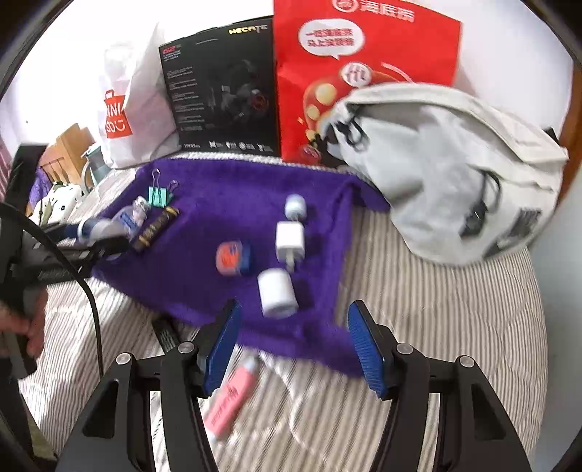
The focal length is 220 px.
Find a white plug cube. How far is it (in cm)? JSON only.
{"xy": [290, 240], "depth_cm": 20.7}
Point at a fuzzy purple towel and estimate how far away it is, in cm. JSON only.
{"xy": [225, 200], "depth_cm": 28.1}
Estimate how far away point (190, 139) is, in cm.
35.8
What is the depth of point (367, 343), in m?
0.084
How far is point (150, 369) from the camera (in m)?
0.062
